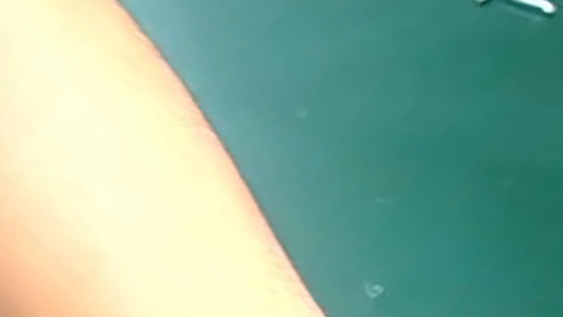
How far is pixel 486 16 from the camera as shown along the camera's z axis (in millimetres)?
356

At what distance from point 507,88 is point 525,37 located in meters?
0.03

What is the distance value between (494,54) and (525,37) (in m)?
0.02

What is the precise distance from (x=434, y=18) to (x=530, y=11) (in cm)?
3.8

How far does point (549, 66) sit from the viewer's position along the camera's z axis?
1.095 feet

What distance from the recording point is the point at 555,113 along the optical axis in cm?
31.9

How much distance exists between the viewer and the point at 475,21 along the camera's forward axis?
0.35 meters

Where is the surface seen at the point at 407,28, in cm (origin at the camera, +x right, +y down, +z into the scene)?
(4.9, -5.0, 35.5)

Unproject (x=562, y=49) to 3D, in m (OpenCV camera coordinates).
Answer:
(0.104, -0.040, 0.341)

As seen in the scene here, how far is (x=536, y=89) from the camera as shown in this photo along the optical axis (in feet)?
1.07

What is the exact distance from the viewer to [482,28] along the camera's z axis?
13.76 inches

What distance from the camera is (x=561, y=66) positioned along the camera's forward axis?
1.095ft

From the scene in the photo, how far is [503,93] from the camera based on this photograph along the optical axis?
0.33 metres

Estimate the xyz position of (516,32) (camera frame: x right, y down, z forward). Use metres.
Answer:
(0.089, -0.048, 0.350)

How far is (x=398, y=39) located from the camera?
0.35 m
